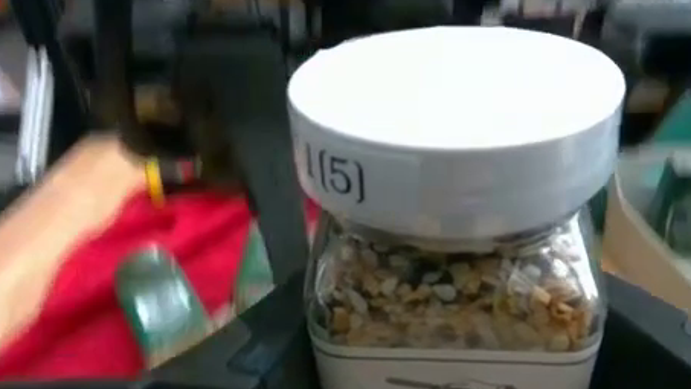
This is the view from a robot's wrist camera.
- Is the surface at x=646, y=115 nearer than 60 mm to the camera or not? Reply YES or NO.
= NO
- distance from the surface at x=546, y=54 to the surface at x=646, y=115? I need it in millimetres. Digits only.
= 113
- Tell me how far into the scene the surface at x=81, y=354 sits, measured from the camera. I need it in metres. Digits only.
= 0.344
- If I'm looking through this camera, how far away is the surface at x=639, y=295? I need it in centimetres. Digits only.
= 7.7
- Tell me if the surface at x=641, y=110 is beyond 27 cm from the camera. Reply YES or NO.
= NO
